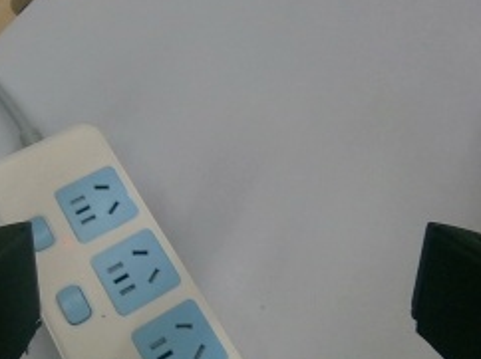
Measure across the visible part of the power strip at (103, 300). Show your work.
Actual size ~ 6.9 cm
Edges: (48, 328), (180, 262)
Apparent size = sqrt((180 - 48)**2 + (328 - 262)**2) = 148 px
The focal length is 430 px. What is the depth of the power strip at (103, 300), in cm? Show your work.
Depth = focal length * actual size / apparent size = 430 * 6.9 / 148 = 20.0 cm
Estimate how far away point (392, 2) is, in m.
0.331
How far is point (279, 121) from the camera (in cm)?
28.4
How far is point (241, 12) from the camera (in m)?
0.320
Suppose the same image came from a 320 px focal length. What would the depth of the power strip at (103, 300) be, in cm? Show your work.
Depth = focal length * actual size / apparent size = 320 * 6.9 / 148 = 14.9 cm
